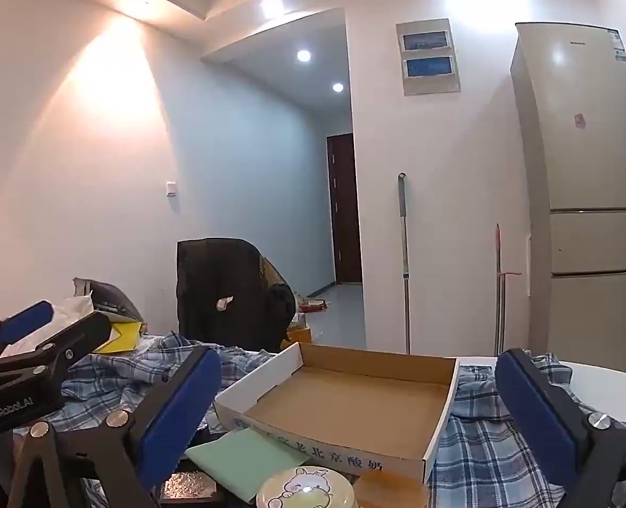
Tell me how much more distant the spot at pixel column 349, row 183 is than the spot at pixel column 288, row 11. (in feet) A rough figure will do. 9 feet
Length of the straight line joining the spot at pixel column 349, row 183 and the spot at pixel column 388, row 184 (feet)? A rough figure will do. 9 feet
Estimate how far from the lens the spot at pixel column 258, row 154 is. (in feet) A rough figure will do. 10 feet
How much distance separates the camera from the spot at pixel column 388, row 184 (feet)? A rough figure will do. 6 feet
